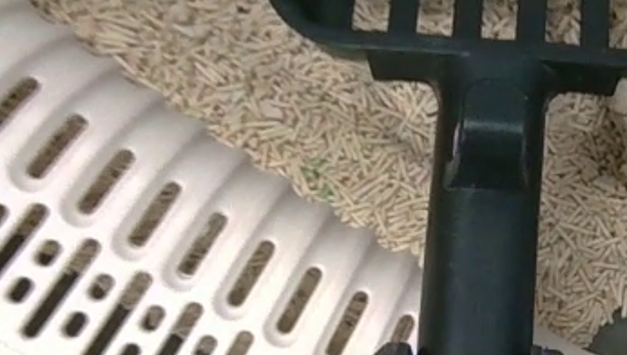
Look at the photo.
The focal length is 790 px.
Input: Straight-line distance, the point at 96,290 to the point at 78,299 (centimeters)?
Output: Approximately 0.5 cm.
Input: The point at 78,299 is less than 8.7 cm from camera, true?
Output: No.
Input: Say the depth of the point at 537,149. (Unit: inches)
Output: It's about 5.9 in away.
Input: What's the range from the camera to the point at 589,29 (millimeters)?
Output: Looks like 156 mm.
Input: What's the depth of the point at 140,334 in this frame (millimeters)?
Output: 182 mm, roughly.
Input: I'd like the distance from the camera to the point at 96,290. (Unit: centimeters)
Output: About 18.6 cm.
